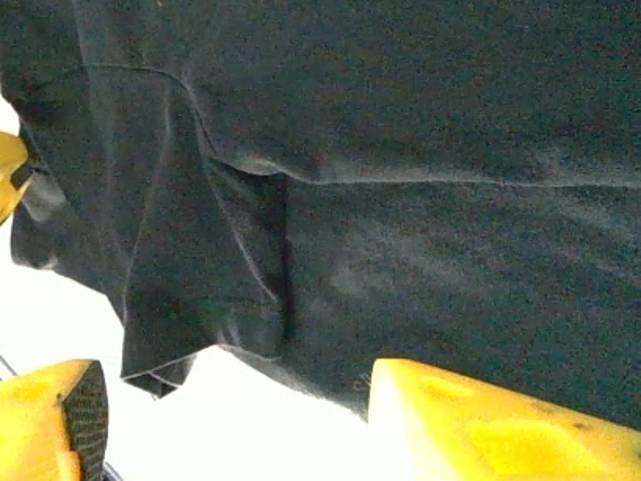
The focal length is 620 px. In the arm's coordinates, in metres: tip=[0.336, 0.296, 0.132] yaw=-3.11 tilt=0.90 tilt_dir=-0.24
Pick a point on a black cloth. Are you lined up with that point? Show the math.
Black cloth: at (367, 75)
Where the gripper would land, going straight down: (569, 220)
Error right in the picture ≈ -0.066 m
Error up in the picture ≈ 0.034 m
Picture right, in the arm's axes = (cos(yaw), sin(yaw)) = (cos(-3.11), sin(-3.11)) = (-1.000, -0.032)
Picture up, in the arm's axes = (-sin(yaw), cos(yaw)) = (0.032, -1.000)
Move = error right · picture right + error up · picture up = -0.066 · (-1.000, -0.032) + 0.034 · (0.032, -1.000) = (0.067, -0.032) m
Goal = tip + move = (0.336, 0.296) + (0.067, -0.032) = (0.403, 0.264) m
Distance to move = √(0.067² + (-0.032)²) = 0.074 m
Lined up (within 0.02 m)? 0.074 ≥ 0.02, so no
